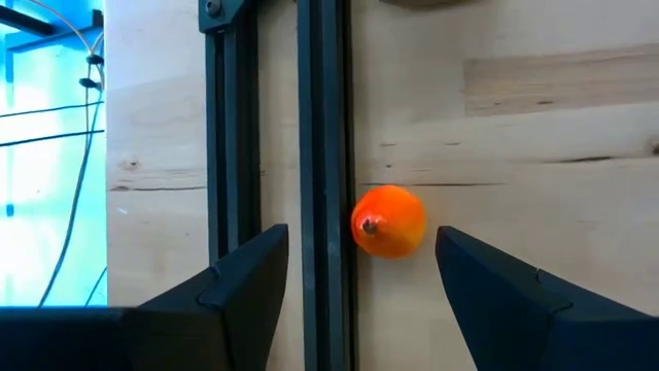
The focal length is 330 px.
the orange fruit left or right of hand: right
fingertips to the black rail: 6 cm
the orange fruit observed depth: 13 cm
